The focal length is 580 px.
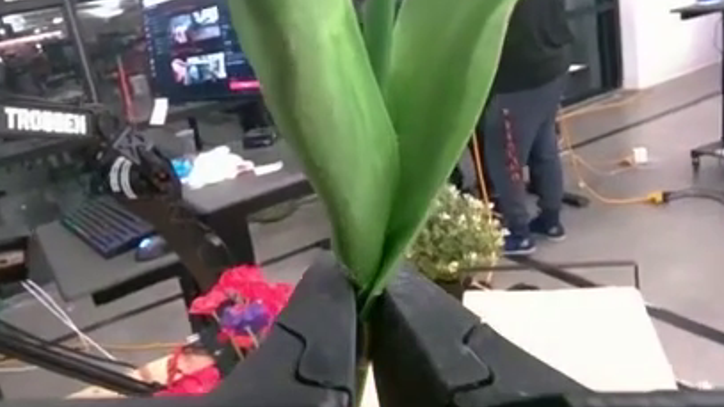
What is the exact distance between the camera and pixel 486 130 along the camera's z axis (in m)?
2.81

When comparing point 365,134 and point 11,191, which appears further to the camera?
point 11,191

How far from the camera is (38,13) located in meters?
3.17

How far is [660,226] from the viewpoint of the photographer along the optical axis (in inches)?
120.63

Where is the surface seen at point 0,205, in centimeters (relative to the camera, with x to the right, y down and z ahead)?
(-199.2, 1.3, 300.1)

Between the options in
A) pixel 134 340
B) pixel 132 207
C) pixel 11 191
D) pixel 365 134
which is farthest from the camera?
pixel 11 191

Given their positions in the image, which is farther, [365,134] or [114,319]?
[114,319]

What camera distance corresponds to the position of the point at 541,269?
285.2cm

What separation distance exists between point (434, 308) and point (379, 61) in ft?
0.13

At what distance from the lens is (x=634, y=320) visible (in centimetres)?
63.8

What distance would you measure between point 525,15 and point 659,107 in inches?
111.15

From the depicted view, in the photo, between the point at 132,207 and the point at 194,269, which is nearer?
the point at 132,207

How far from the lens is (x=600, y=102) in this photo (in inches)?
206.64

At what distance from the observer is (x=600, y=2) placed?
498.8cm

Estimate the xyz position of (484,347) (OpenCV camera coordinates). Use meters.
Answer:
(0.014, 0.017, 0.069)

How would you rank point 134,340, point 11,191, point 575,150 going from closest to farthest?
1. point 134,340
2. point 11,191
3. point 575,150

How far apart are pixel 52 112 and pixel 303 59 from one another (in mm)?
590

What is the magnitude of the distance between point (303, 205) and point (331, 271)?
4.01 metres

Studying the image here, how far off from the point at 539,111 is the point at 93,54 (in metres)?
2.62

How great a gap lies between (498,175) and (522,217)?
27.2 centimetres

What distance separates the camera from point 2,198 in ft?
9.84

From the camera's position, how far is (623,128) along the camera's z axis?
4.52 metres

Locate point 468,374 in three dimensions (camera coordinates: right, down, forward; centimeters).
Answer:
(1.1, 1.8, 6.3)
